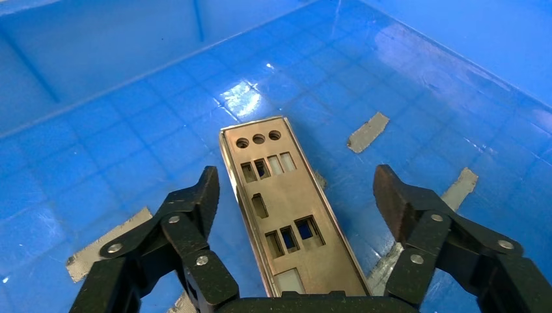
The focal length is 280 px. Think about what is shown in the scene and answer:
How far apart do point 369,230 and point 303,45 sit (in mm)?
253

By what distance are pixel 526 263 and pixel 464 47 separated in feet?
1.22

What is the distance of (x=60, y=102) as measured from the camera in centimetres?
27.9

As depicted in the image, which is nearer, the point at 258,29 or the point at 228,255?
the point at 228,255

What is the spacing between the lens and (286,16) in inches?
15.89

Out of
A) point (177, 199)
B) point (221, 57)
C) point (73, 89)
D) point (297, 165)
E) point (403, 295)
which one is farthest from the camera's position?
point (221, 57)

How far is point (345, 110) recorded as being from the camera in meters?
0.30

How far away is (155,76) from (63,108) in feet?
0.32

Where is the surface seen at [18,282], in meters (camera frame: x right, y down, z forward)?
(-0.175, 0.082, 0.190)

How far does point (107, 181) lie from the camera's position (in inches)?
9.43

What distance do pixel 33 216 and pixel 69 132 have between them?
3.40 inches

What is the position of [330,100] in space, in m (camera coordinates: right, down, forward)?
(0.059, -0.065, 0.312)

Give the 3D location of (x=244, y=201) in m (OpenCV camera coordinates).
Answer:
(-0.024, 0.031, 0.212)

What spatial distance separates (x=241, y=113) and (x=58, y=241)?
186mm

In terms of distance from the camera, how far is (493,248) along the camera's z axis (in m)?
0.09

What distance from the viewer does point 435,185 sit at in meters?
0.26

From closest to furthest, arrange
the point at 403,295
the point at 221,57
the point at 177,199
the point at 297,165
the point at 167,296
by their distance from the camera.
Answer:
the point at 403,295 < the point at 177,199 < the point at 167,296 < the point at 297,165 < the point at 221,57

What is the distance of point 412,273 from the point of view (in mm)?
83

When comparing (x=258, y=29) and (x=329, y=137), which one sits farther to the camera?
(x=258, y=29)

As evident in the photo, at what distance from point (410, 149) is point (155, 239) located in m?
0.25

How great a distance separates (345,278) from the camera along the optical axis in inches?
7.33

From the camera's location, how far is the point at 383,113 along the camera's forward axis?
1.002 ft

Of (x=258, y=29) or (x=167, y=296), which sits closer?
(x=167, y=296)
